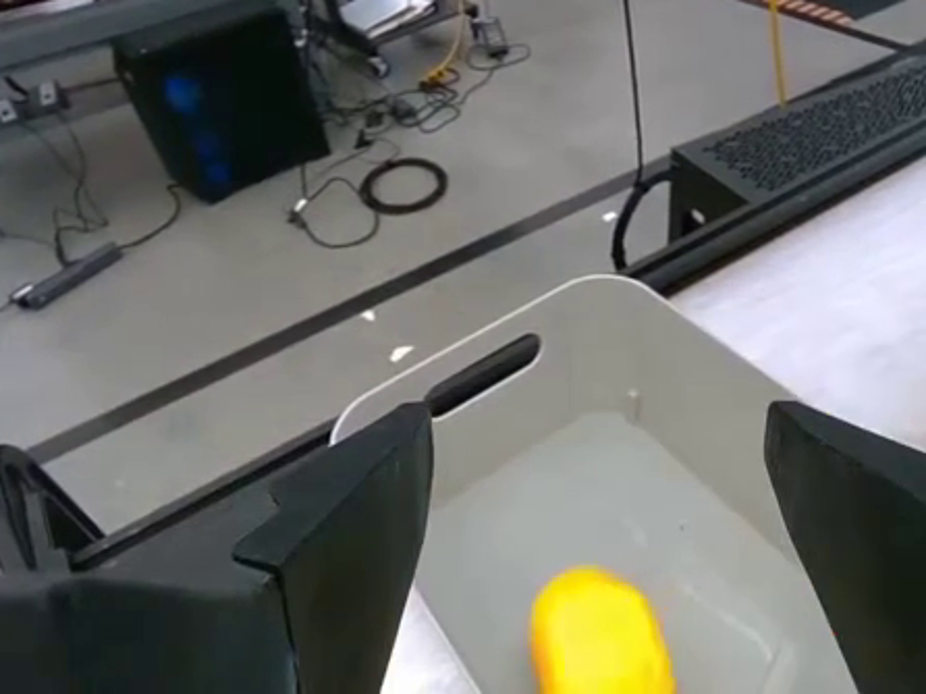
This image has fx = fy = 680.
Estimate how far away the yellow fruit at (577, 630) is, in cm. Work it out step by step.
Real span ≈ 4.4 cm
Edges: (530, 630), (661, 630)
Span in the image = 661 - 530 = 131 px
Distance = focal length × real span / span in the image = 680 × 4.4 / 131 = 22.8 cm
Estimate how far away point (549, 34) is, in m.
2.964
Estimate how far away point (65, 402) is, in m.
1.621
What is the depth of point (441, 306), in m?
1.729
